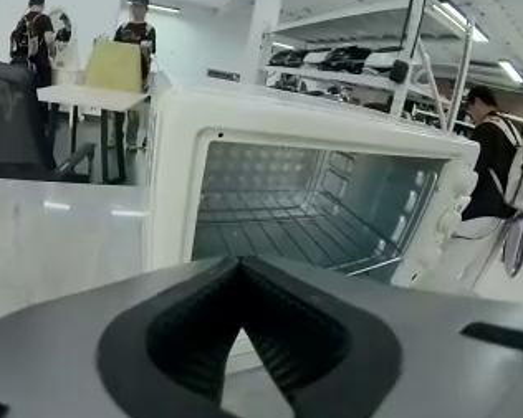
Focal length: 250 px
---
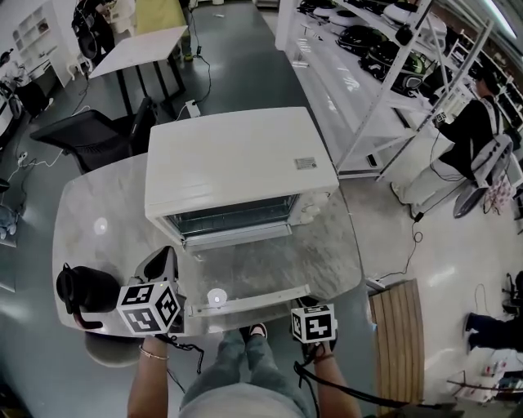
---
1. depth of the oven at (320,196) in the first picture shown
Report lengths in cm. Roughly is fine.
approximately 52 cm
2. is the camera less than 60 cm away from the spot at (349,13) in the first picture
nope
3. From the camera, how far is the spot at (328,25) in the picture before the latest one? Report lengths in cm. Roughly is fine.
approximately 153 cm
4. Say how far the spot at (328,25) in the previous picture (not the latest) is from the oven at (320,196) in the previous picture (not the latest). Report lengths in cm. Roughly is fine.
approximately 172 cm
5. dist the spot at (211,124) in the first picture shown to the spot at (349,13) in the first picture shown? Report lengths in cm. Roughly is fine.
approximately 163 cm
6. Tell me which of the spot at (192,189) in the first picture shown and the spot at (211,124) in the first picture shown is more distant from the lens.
the spot at (192,189) in the first picture shown
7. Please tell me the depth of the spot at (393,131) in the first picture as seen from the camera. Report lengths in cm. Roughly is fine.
approximately 18 cm
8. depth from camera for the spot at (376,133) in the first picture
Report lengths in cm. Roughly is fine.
approximately 18 cm
